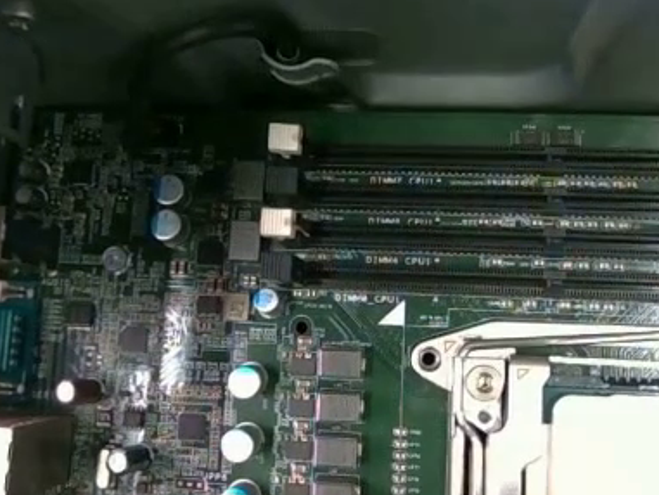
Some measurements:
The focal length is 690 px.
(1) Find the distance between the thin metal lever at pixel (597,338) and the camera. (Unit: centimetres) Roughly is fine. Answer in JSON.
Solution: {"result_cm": 16}
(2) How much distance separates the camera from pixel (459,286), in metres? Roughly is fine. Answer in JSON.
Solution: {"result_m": 0.17}
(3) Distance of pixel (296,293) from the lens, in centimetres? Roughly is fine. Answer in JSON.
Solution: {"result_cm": 17}
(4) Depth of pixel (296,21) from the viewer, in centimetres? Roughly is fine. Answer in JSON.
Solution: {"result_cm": 14}
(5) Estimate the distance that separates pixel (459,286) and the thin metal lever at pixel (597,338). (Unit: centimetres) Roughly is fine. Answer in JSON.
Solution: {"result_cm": 3}
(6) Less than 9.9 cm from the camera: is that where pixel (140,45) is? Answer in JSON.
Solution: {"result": false}
